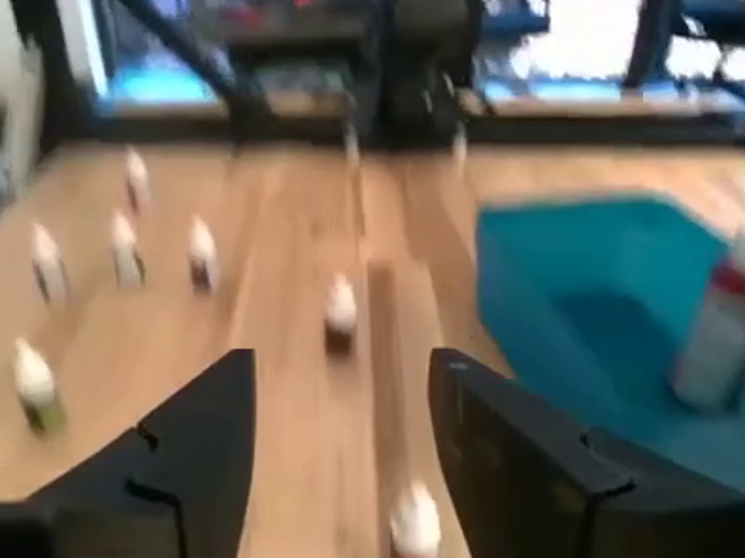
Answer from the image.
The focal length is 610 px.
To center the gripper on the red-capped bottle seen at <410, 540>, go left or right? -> right
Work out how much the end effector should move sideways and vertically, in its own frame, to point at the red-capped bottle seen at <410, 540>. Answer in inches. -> 1.3 inches to the right, 4.6 inches down
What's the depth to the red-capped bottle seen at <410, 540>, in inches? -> ~8.8 inches
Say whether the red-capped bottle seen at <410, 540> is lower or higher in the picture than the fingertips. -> lower
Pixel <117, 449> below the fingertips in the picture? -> yes
